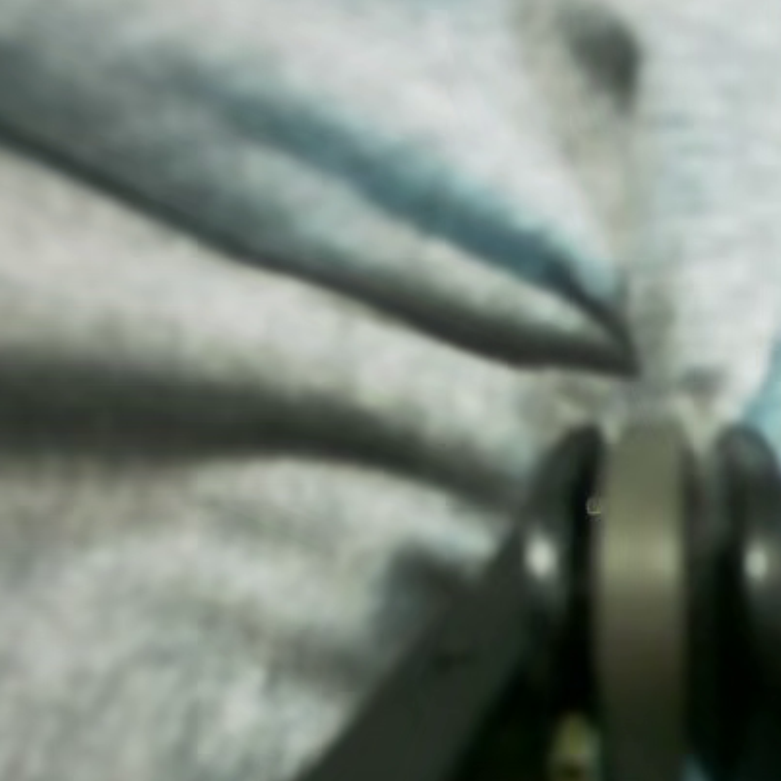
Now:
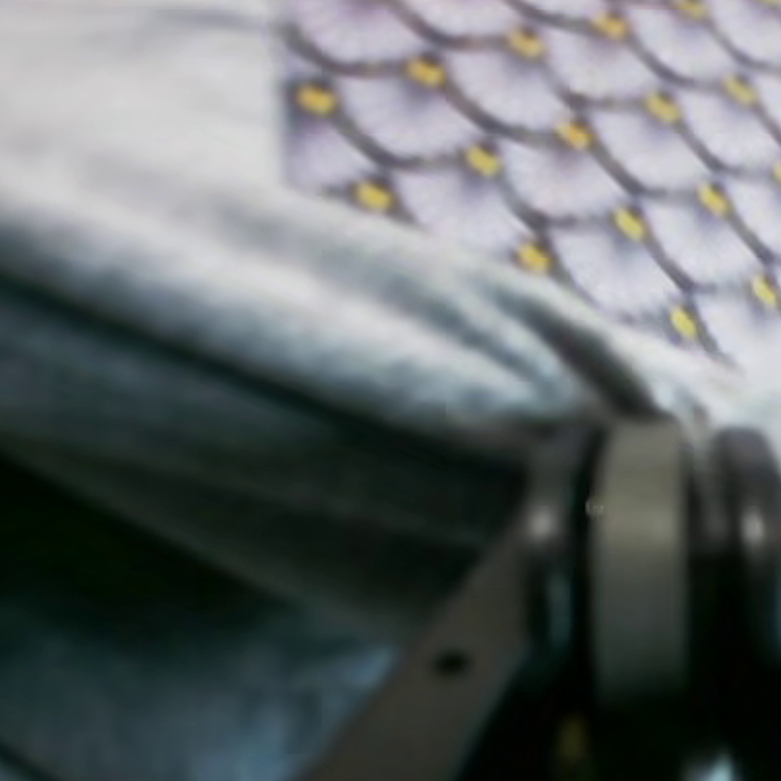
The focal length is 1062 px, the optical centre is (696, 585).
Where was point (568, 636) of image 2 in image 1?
on the gripper
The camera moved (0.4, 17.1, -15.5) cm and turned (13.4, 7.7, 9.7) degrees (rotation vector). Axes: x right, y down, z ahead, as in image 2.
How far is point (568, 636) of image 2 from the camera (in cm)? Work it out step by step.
Match in image 1: it moves with the camera, so can't triangulate
Estimated depth ≈ 9.4 cm
